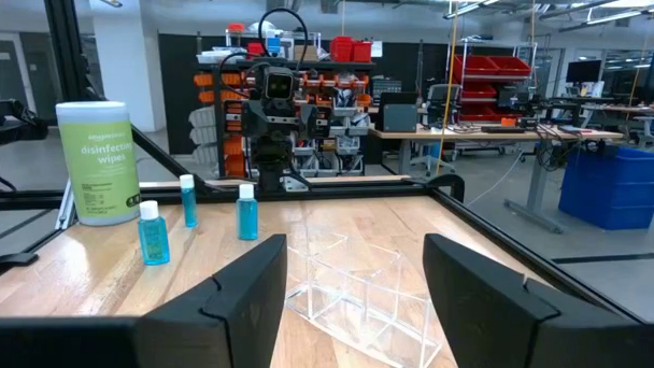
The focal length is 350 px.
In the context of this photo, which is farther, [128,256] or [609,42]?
[609,42]

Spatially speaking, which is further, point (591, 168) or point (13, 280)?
point (591, 168)

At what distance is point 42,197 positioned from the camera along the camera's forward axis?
2.251 ft

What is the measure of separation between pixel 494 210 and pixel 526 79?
2899 millimetres

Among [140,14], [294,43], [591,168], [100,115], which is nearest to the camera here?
[100,115]

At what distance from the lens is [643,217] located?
2814 mm

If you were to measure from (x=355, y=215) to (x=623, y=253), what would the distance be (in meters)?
2.67

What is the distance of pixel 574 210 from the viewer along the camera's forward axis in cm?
303.2

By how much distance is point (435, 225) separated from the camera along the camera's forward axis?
63.7 cm

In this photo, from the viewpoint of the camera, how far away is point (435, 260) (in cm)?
9.8

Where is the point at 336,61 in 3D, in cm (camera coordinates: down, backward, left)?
(-78.8, -225.7, -5.8)

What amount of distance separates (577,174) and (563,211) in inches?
14.86

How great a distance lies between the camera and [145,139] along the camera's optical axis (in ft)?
2.21

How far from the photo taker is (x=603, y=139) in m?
2.72

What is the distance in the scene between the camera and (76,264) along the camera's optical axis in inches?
18.80

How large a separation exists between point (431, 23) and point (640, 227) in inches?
149.30

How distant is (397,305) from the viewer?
40.3cm

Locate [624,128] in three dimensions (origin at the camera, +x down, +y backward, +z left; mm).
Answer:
(-805, -5081, -4321)

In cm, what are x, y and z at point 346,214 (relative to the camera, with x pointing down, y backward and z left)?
(6.0, -68.2, -3.9)

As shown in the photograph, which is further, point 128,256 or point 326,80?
point 326,80

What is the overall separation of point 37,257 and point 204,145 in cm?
226.3

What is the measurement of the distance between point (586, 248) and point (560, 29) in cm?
433.0

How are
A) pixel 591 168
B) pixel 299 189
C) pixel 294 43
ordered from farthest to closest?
pixel 591 168 > pixel 294 43 > pixel 299 189
